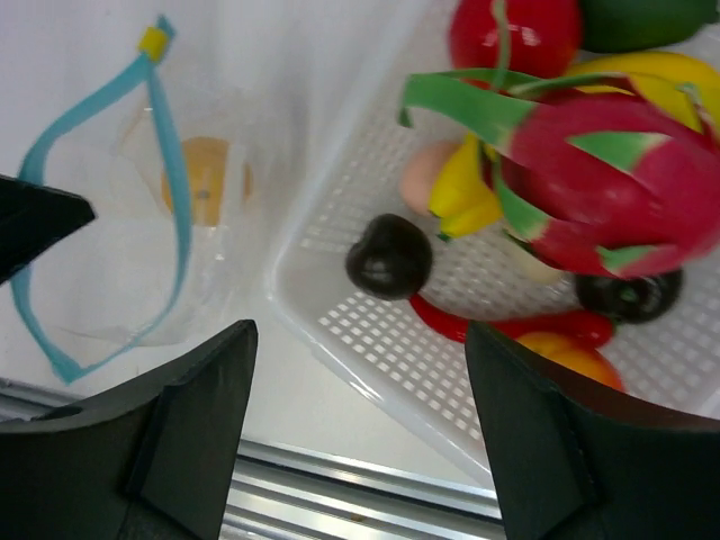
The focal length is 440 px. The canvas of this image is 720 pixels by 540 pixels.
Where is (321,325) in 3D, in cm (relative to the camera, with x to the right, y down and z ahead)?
(-3.0, 3.5, 30.5)

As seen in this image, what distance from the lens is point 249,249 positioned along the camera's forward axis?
42.6 centimetres

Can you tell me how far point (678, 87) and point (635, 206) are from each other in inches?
2.73

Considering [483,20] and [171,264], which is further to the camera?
[171,264]

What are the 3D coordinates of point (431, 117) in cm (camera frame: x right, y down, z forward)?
(4.9, -11.6, 32.5)

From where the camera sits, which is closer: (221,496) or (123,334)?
(221,496)

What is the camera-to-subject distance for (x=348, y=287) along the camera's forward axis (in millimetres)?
351

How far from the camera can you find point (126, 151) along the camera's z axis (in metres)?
0.460

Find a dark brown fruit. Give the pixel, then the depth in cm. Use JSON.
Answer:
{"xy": [388, 257], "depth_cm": 31.2}

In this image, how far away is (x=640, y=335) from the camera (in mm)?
295

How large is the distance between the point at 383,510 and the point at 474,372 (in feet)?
1.078

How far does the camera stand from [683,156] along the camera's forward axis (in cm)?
18.7

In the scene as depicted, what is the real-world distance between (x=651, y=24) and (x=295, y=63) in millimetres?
269

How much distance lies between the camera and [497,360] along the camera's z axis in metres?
0.117

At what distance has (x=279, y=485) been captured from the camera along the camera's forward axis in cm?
44.4

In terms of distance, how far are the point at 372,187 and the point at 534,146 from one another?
14.0 centimetres

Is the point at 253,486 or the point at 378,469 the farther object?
the point at 253,486

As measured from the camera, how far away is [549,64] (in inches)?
9.83

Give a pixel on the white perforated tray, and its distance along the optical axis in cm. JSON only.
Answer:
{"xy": [338, 326], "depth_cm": 31.1}

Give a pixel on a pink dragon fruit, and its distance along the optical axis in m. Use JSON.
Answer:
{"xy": [613, 180], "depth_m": 0.190}

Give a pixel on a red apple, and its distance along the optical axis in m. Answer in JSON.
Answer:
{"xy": [515, 34], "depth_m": 0.239}
